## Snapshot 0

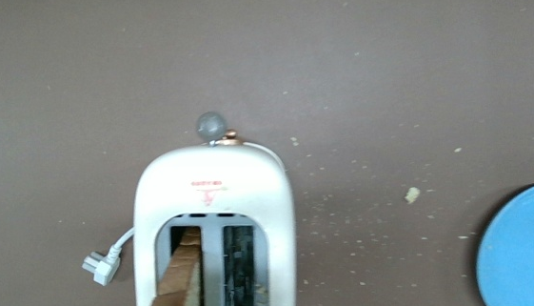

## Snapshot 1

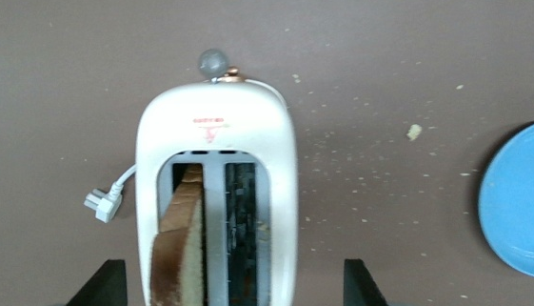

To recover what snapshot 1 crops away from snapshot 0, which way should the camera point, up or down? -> up
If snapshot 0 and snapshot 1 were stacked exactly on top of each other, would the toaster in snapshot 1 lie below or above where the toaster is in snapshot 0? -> above
